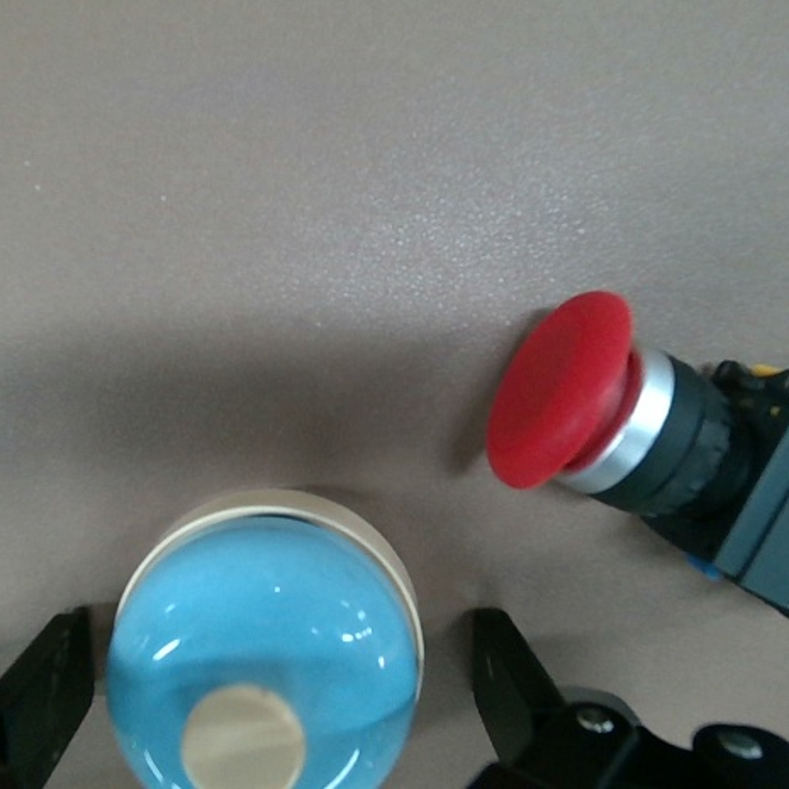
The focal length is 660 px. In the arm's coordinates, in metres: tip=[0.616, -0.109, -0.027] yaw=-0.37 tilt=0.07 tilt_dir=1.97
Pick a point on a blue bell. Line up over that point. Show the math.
Blue bell: at (268, 645)
Going straight down, the gripper lands at: (282, 623)
Gap right in the image ≈ 0.004 m
Gap up in the image ≈ 0.021 m (measured parallel to the ground, though from here the point appears below the landing spot)
Image right, in the arm's axes = (cos(yaw), sin(yaw)) = (cos(-0.37), sin(-0.37)) = (0.932, -0.362)
Image up, in the arm's axes = (-sin(yaw), cos(yaw)) = (0.362, 0.932)
Move = gap right × image right + gap up × image up = 0.004 × (0.932, -0.362) + 0.021 × (0.362, 0.932) = (0.011, 0.018) m
Goal = tip + move = (0.616, -0.109) + (0.011, 0.018) = (0.627, -0.091) m
Distance to move = √(0.011² + 0.018²) = 0.021 m
Lined up to begin with (within 0.02 m)? 0.021 ≥ 0.02, so no
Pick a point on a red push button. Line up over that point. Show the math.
Red push button: at (662, 452)
Going straight down, the gripper lands at: (282, 623)
Gap right in the image ≈ 0.068 m
Gap up in the image ≈ 0.052 m
Image right, in the arm's axes = (cos(yaw), sin(yaw)) = (cos(-0.37), sin(-0.37)) = (0.932, -0.362)
Image up, in the arm's axes = (-sin(yaw), cos(yaw)) = (0.362, 0.932)
Move = gap right × image right + gap up × image up = 0.068 × (0.932, -0.362) + 0.052 × (0.362, 0.932) = (0.082, 0.024) m
Goal = tip + move = (0.616, -0.109) + (0.082, 0.024) = (0.698, -0.085) m
Distance to move = √(0.082² + 0.024²) = 0.085 m
Lined up to begin with (within 0.02 m)? 0.085 ≥ 0.02, so no
